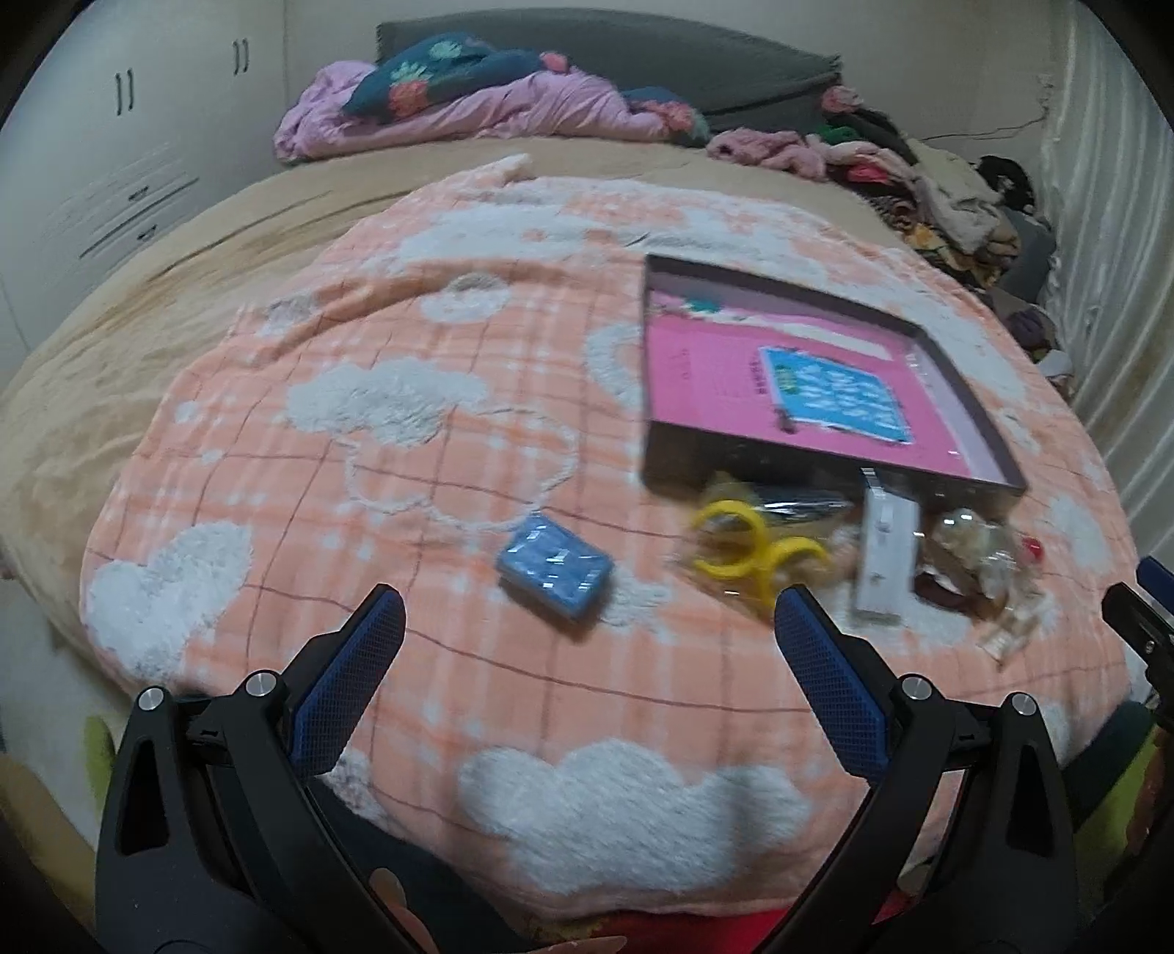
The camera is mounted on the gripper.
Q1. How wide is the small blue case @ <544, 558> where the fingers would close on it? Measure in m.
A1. The small blue case @ <544, 558>: about 0.043 m.

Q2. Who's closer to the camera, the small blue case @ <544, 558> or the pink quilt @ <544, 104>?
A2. It's the small blue case.

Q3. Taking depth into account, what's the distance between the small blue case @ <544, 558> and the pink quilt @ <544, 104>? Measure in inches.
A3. Roughly 58.5 in in a straight line.

